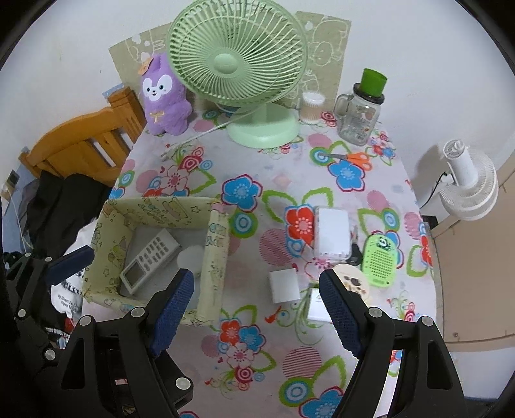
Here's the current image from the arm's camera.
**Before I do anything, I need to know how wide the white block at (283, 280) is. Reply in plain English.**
The white block at (283, 280) is approximately 0.039 m in width.

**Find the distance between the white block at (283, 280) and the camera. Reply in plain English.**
The picture puts the white block at (283, 280) at a depth of 0.266 m.

